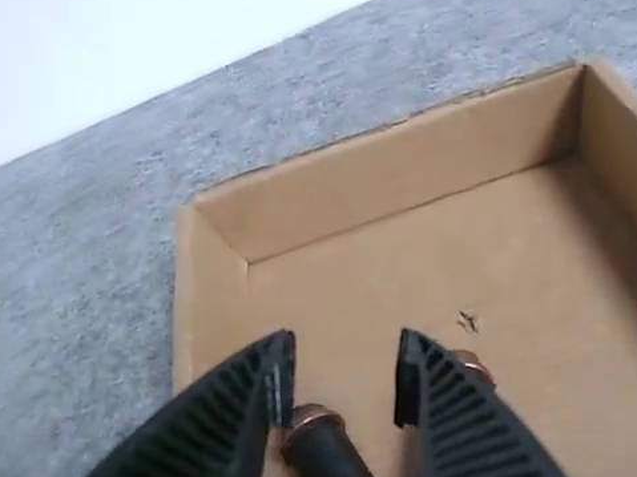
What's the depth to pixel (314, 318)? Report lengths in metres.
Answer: 0.213m
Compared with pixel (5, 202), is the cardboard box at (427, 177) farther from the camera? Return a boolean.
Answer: False
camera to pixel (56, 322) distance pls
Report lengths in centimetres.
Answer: 25.7cm
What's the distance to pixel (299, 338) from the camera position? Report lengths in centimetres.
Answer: 21.0cm
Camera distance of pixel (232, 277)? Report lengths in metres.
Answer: 0.222m
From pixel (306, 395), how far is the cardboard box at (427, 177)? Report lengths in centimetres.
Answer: 9.0cm
